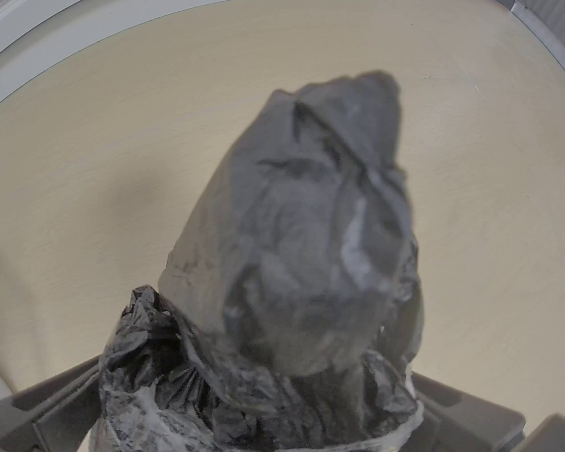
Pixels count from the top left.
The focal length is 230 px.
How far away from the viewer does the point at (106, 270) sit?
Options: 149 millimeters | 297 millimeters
149 millimeters
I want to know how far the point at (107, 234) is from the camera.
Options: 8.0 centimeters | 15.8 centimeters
15.8 centimeters
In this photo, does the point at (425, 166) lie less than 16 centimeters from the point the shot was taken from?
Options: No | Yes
No
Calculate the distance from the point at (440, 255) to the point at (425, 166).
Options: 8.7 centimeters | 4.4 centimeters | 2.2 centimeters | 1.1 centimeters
8.7 centimeters
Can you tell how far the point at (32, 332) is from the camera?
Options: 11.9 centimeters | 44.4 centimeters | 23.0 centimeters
11.9 centimeters
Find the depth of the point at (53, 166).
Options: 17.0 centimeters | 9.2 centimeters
17.0 centimeters
